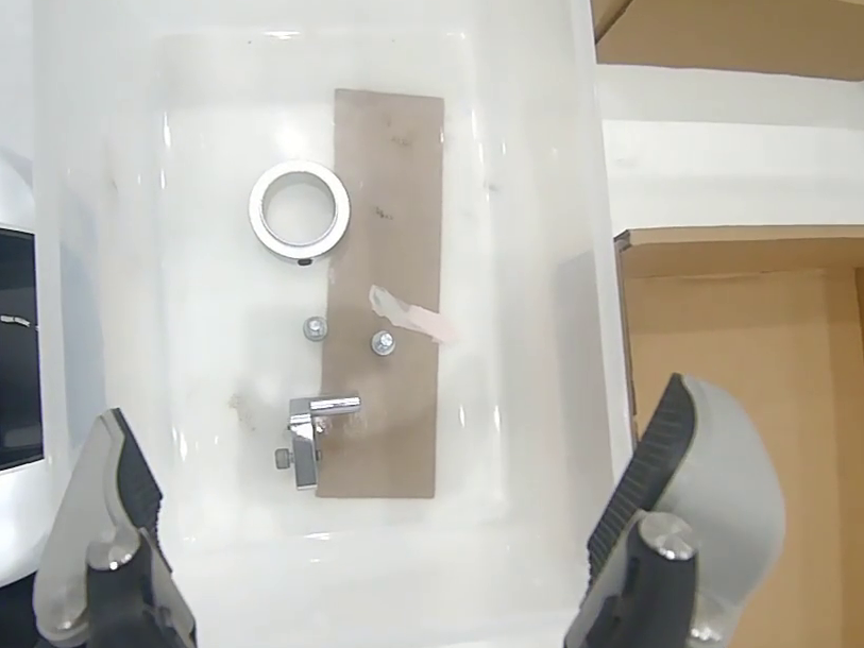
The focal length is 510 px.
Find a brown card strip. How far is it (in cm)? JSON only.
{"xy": [388, 292], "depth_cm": 27.0}
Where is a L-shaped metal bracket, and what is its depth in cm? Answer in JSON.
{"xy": [309, 436], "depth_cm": 26.1}
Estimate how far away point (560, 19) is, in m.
0.200
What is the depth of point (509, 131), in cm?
28.3
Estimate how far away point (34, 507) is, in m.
0.625
